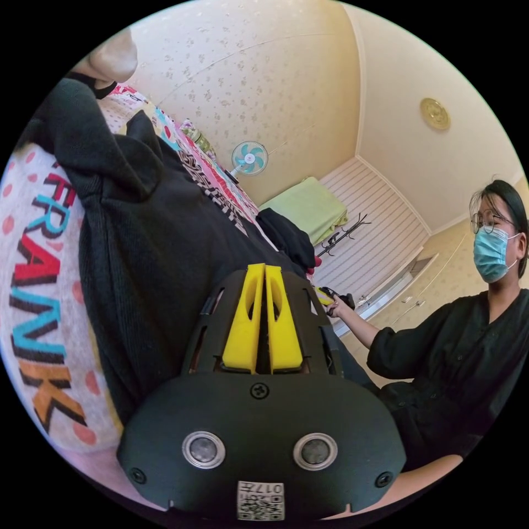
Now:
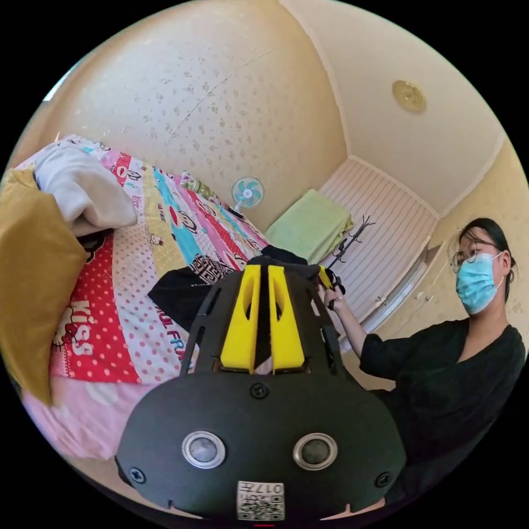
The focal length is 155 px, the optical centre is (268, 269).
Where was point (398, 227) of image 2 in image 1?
[392, 233]
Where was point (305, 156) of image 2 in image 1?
[314, 141]
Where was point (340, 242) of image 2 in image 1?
[331, 235]
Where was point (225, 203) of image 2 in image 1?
[222, 164]
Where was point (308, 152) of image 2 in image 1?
[319, 138]
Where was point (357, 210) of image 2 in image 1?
[354, 207]
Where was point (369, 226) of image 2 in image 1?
[363, 225]
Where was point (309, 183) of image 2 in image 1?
[311, 171]
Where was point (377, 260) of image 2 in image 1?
[365, 261]
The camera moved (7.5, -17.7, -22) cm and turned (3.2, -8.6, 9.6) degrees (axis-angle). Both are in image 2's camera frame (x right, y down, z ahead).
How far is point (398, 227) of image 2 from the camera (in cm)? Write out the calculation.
Match in image 1: (392, 233)
Lens distortion: too large to triangulate
Depth: about 216.2 cm
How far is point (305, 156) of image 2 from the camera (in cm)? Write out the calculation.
Match in image 1: (314, 141)
Lens distortion: too large to triangulate
Depth: about 215.0 cm
